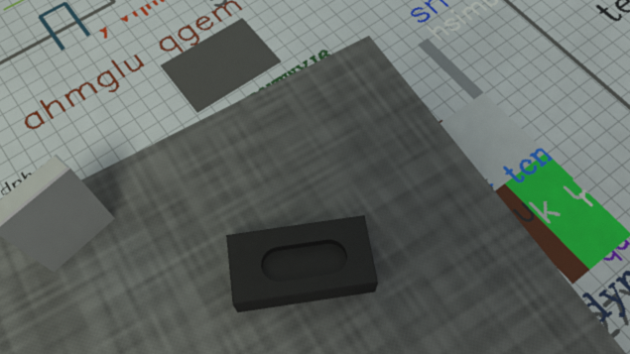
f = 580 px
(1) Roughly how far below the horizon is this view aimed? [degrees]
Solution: About 64°
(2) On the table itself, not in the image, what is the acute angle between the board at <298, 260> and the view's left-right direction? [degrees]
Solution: About 8°
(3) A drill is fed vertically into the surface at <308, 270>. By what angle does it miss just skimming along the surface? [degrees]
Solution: About 90°
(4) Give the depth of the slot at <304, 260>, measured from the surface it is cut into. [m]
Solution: About 0.005 m
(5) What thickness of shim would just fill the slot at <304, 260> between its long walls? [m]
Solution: About 0.015 m
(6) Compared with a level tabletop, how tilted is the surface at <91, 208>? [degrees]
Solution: About 90°
